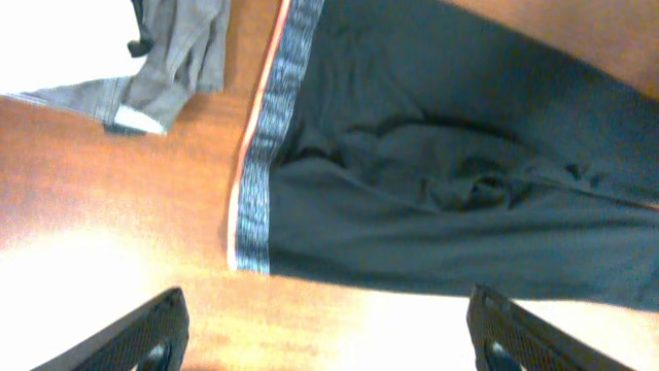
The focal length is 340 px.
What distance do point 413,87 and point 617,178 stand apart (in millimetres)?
308

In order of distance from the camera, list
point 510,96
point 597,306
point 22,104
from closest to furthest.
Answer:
point 22,104, point 510,96, point 597,306

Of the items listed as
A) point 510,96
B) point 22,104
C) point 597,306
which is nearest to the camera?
point 22,104

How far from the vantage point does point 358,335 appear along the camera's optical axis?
405 millimetres

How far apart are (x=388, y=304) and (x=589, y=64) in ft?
1.32

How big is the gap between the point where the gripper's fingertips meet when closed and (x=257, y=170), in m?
0.29

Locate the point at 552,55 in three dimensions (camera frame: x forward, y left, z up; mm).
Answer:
(421, -282, 167)

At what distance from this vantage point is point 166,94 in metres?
0.33

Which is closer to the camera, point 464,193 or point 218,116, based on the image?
point 218,116

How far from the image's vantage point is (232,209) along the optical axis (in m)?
0.37

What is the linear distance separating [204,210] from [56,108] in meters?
0.18

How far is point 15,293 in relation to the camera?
13.78 inches

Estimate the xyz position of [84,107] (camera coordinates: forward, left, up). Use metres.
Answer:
(0.309, 0.229, 0.073)

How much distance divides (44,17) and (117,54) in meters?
0.05

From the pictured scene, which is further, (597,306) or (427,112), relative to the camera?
(597,306)

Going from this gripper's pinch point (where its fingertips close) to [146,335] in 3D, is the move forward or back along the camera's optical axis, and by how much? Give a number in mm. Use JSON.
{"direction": "back", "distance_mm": 21}

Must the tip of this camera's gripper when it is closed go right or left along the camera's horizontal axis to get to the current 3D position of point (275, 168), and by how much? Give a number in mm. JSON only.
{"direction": "left", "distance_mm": 59}

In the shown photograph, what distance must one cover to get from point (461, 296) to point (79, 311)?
17.43 inches

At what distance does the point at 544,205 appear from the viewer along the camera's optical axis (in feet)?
1.40

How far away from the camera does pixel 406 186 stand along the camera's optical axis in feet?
1.30

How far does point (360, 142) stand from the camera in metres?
0.39

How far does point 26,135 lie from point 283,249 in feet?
0.96

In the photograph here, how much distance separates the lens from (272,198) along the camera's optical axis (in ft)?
1.21

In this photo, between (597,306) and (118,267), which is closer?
(118,267)

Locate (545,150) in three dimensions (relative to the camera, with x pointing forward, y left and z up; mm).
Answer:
(426, -276, 45)

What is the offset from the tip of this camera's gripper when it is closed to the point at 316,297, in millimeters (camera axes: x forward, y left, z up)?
(300, 16, -97)

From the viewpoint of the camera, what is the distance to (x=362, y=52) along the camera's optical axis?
38.9 centimetres
